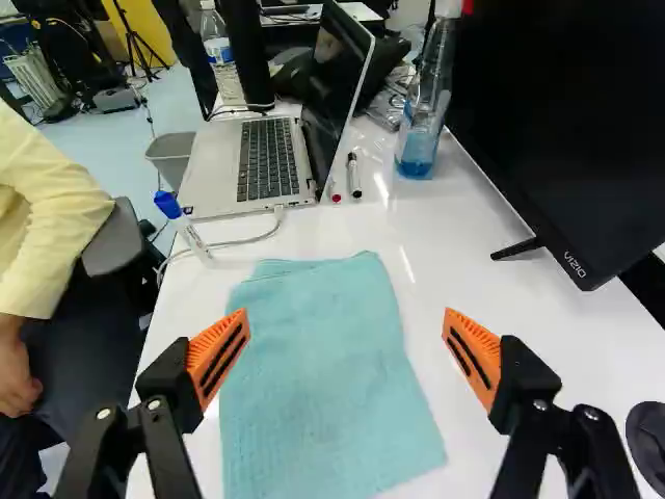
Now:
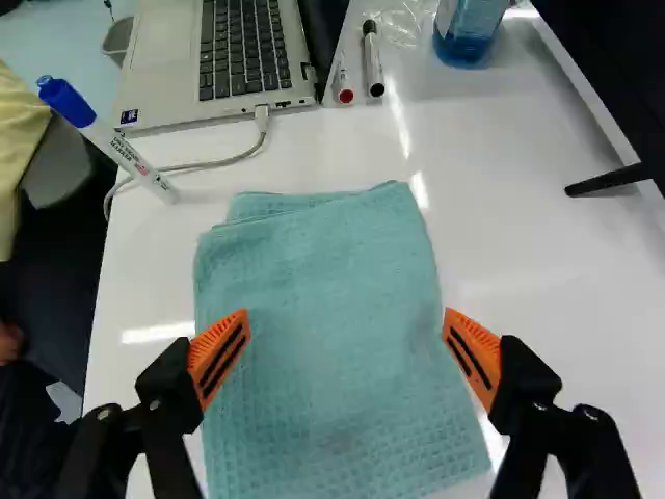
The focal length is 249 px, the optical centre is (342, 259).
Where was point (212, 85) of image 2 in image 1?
[246, 192]
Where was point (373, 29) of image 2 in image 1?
[354, 158]
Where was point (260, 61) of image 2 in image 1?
[279, 177]
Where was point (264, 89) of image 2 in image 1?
[281, 194]
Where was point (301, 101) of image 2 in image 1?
[306, 201]
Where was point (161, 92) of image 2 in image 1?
[210, 195]
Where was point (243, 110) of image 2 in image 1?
[266, 207]
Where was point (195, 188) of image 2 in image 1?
[229, 258]
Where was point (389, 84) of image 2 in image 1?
[365, 190]
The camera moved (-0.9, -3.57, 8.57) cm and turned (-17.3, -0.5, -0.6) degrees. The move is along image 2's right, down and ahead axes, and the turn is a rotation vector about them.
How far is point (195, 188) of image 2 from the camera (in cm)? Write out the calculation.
Match in image 1: (229, 258)
Lens distortion: small
With the camera's turn undone = (229, 258) rotated by (17.3, 0.5, 0.6) degrees = (227, 179)
Disparity in x = 227 − 195 = 32 px
Pixels from centre = 227 − 342 = -115 px
Depth = (focal length × move right − pixels from centre × move ahead) / disparity = (249 × (-0.9) − (-115) × 8.57) / 32 = (-224.1 − (-985.55)) / 32 = 761.45 / 32 = 23.8 cm
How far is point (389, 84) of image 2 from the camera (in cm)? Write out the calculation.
Match in image 1: (365, 190)
Lens distortion: small
With the camera's turn undone = (365, 190) rotated by (17.3, 0.5, 0.6) degrees = (372, 99)
Disparity in x = 372 − 389 = -17 px
Pixels from centre = 372 − 342 = 30 px
Depth = (focal length × move right − pixels from centre × move ahead) / disparity = (249 × (-0.9) − 30 × 8.57) / (-17) = (-224.1 − 257.1) / (-17) = -481.2 / (-17) = 28.3 cm
